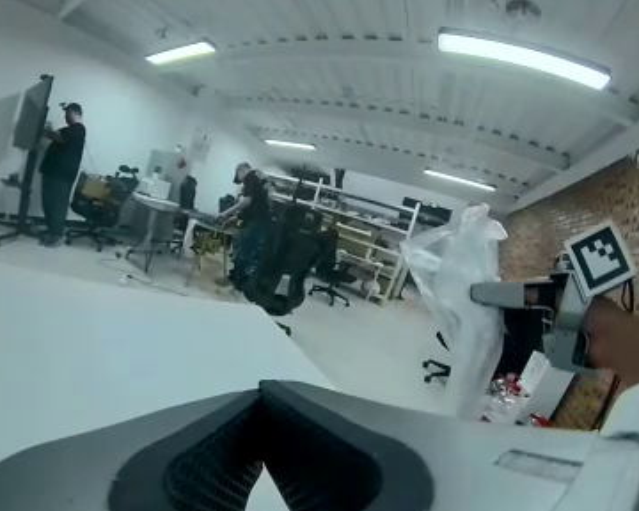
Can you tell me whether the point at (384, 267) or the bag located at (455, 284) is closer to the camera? That's the bag located at (455, 284).
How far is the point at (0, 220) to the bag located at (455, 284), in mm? My estimate is 3962 mm.
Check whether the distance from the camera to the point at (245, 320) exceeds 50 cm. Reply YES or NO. YES
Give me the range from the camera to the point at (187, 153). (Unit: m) The depth is 3.866 m.
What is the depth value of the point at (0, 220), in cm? The depth is 166.1 cm.
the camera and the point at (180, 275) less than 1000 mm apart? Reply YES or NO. NO
